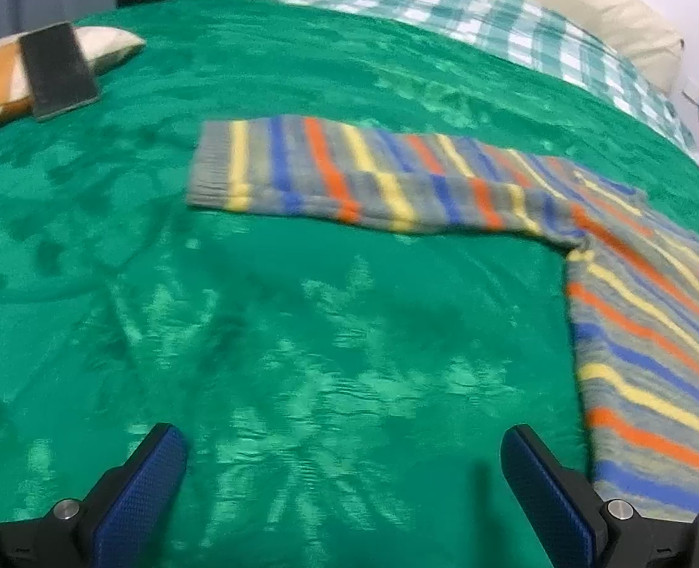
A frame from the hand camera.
(1) what's the real distance the surface at x=61, y=314 to the surface at x=184, y=315
Solution: Best guess: 5.6 cm.
(2) Please compare the surface at x=45, y=436 and the surface at x=625, y=81 and say which is nearer to the camera.
Solution: The surface at x=45, y=436, I think.
(3) From where this photo was taken, how far away is the surface at x=366, y=28?
Solution: 58.4 cm, roughly.
(4) Length of the straight line joining the surface at x=350, y=401 and the surface at x=45, y=436?
Solution: It comes to 10.9 cm.
(5) What's the camera depth reading for the surface at x=61, y=314?
Solution: It's 12.4 cm away.
(6) I'd like the distance from the camera to the surface at x=207, y=417.
Solution: 11.2 cm or so.
